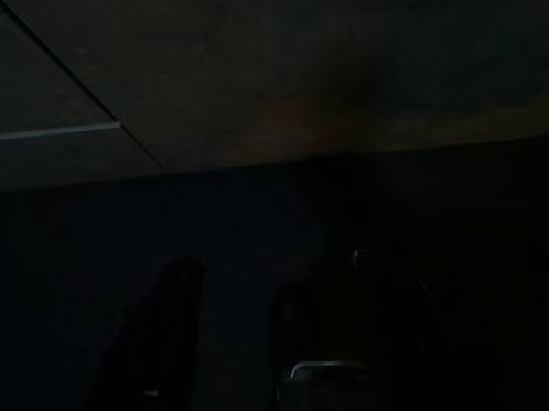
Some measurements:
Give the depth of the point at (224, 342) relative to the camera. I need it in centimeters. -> 66.4 cm
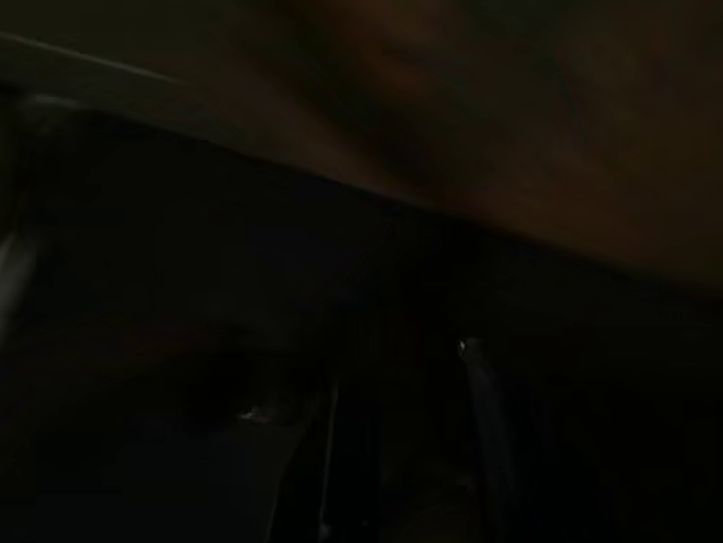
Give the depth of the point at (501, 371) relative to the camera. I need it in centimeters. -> 8.2 cm
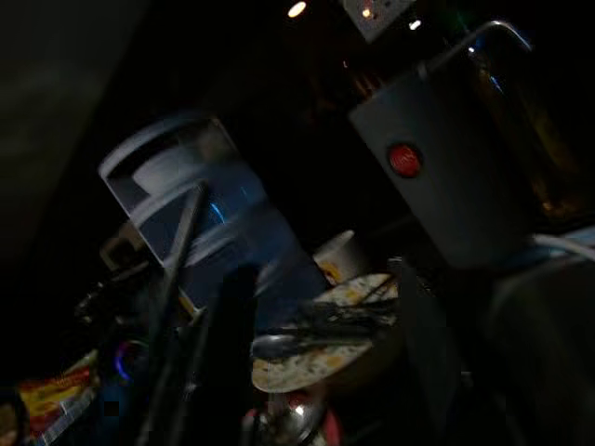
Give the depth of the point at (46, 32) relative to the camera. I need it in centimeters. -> 59.3 cm
